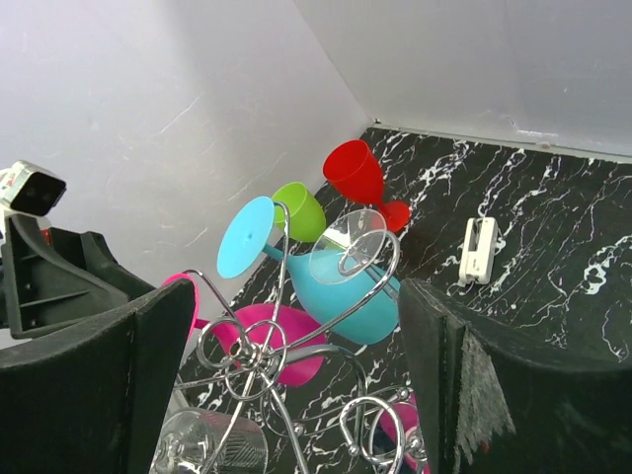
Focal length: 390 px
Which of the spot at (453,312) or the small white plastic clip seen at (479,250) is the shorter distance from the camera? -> Looks like the spot at (453,312).
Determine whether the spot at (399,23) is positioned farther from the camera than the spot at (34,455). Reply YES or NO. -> YES
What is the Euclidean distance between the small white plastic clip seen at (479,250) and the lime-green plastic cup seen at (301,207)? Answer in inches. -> Estimated: 10.6 in.
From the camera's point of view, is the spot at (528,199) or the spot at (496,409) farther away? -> The farther one is the spot at (528,199).
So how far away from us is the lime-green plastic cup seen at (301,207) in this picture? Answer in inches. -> 24.0 in.
